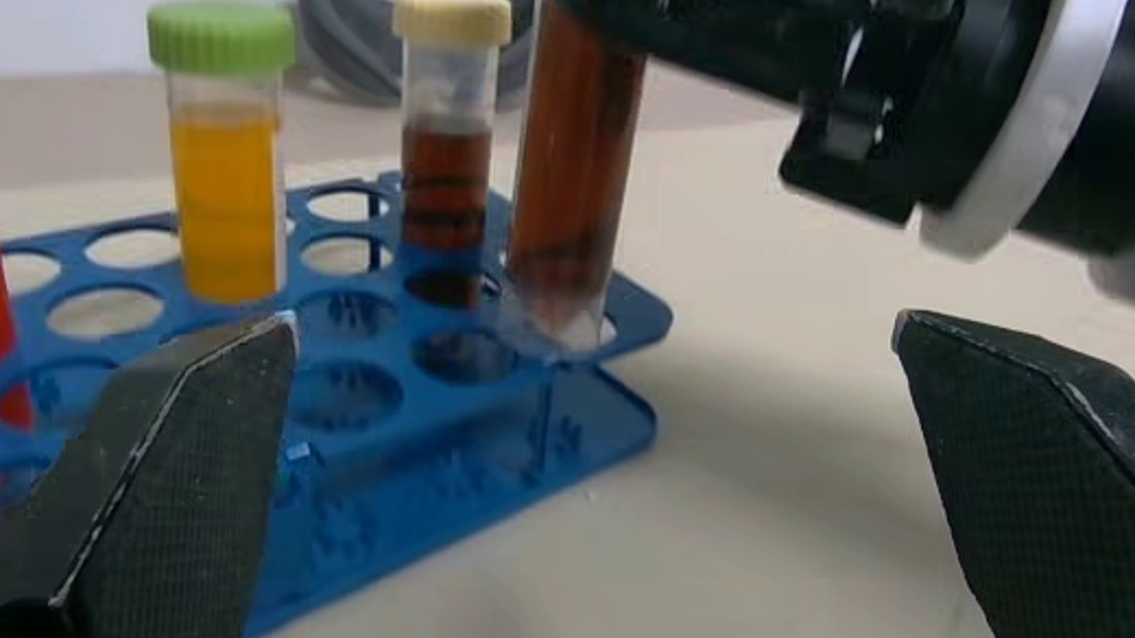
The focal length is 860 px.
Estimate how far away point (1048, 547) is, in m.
0.073
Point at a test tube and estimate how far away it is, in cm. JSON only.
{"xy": [221, 51], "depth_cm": 20.4}
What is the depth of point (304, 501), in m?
0.186
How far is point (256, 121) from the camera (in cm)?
21.9
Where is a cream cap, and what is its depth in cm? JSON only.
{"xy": [455, 18], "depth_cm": 24.6}
